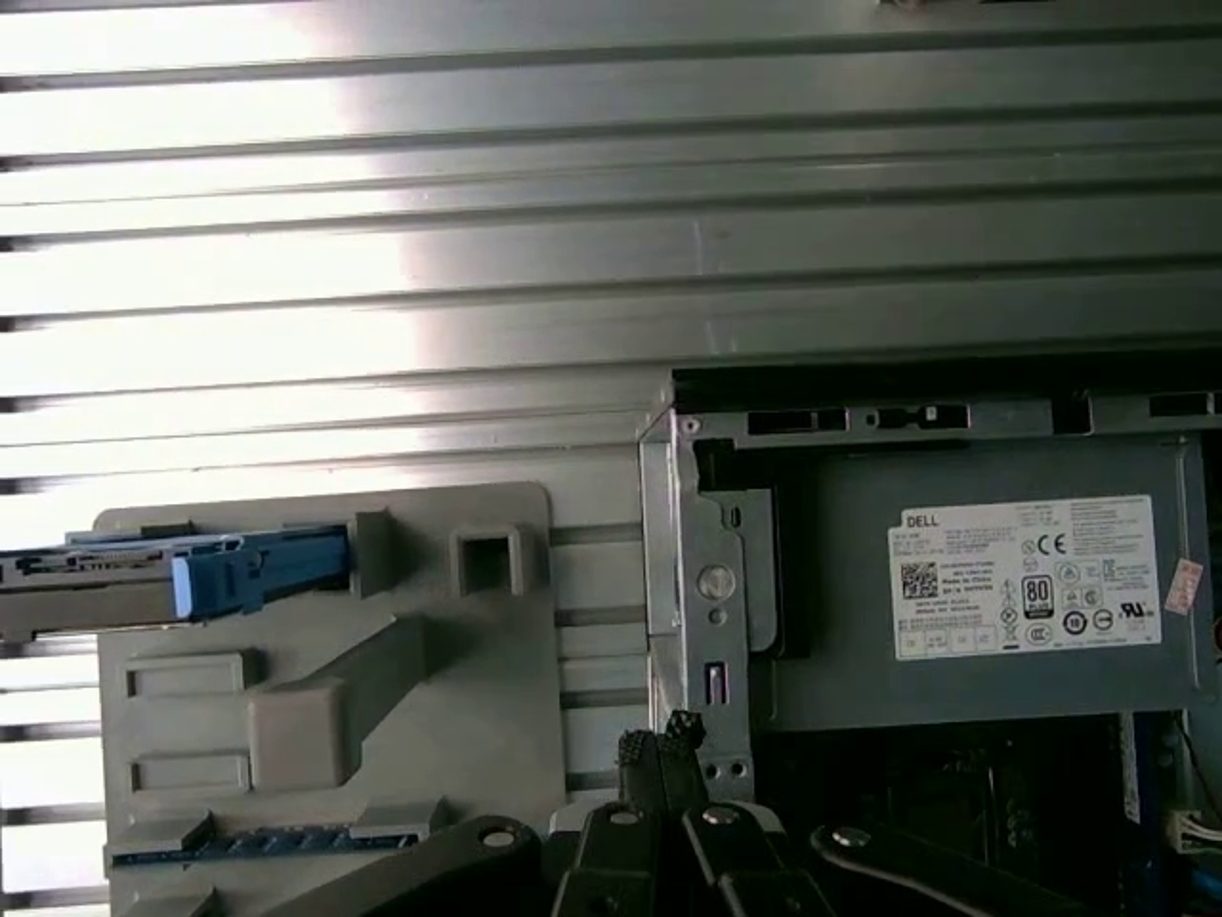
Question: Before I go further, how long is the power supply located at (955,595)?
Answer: 11.4 cm.

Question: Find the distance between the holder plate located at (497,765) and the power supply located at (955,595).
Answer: 23.4 cm.

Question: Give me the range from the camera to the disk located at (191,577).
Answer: 20.2 cm.

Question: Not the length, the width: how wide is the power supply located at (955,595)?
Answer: 7.7 cm.

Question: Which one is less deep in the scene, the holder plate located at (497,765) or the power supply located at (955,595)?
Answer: The power supply.

